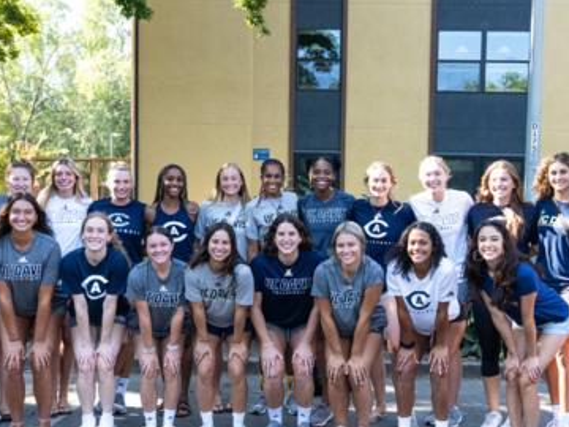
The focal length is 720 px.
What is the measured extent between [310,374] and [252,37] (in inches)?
553

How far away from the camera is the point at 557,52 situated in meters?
17.4

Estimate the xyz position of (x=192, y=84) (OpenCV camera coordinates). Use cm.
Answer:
(-228, -319, 1797)

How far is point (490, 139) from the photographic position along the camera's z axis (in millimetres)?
17876

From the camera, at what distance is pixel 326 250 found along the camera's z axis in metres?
5.75

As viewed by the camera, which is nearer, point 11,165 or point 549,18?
point 11,165

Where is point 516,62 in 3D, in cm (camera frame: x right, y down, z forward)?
(580, -378, 1770)

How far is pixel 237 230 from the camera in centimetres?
603

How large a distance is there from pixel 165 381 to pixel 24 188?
6.43 feet

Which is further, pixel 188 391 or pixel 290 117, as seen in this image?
pixel 290 117

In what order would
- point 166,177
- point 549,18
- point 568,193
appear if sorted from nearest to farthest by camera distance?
1. point 568,193
2. point 166,177
3. point 549,18

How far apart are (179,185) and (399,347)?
7.47ft

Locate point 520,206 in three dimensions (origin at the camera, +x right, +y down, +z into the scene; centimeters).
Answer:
(176, -5, 524)

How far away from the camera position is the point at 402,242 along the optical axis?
4865mm

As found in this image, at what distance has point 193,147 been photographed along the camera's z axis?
713 inches

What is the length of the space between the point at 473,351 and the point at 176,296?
138 inches

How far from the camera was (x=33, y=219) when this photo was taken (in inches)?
205

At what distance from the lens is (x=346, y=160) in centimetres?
1821

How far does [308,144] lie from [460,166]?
3.90 meters

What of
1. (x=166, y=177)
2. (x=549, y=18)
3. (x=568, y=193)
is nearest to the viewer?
(x=568, y=193)

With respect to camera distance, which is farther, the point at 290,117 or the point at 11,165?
the point at 290,117

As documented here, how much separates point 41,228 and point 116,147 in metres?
57.7

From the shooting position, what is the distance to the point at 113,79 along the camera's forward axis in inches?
1944
